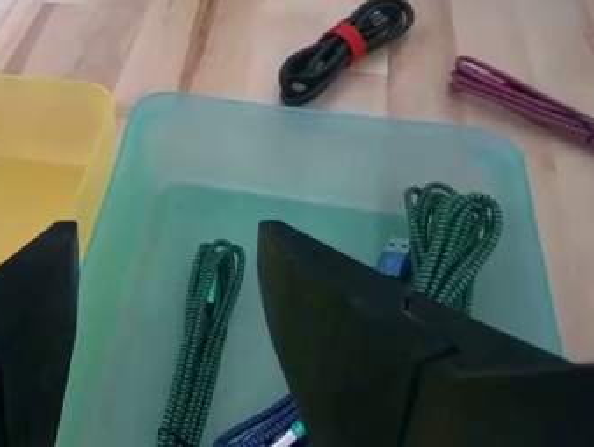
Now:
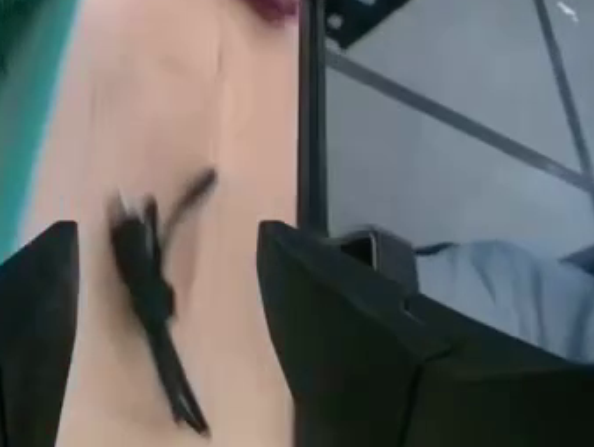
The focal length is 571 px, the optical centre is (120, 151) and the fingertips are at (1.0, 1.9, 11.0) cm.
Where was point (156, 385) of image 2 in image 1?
out of view
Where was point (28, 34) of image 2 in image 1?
[477, 281]
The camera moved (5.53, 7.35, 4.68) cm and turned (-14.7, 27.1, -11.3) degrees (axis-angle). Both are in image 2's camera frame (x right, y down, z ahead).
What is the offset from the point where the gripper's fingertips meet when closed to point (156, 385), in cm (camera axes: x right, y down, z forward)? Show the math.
Same point in image 1: out of view, so can't triangulate
Depth by eye ~ 23.8 cm
Right of the camera = (x - centre x) * depth / focal length = (156 - 120) * 23.8 / 571 = 1.5 cm
Down from the camera = (y - centre y) * depth / focal length = (385 - 151) * 23.8 / 571 = 9.8 cm
From the fingertips = (right, down, depth) - fingertips = (1.5, 9.8, 23.8) - (1.0, 1.9, 11.0) = (0.5, 7.9, 12.8) cm
Between the fingers? no
